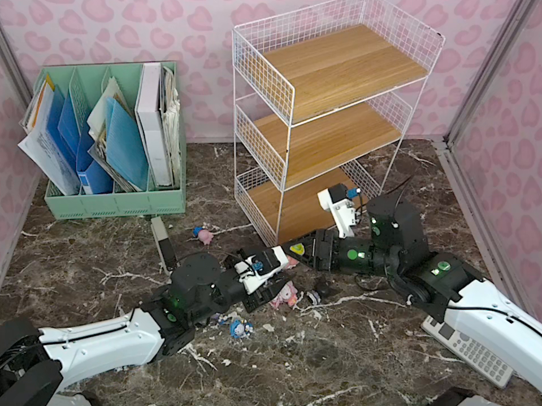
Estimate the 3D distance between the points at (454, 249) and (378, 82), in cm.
50.2
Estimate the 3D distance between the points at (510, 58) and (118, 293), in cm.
107.7
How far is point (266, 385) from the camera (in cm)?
81.4
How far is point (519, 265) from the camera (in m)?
1.01
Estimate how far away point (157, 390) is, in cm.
81.2
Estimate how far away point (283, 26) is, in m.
0.79
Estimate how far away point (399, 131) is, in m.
0.90
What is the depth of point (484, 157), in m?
1.15
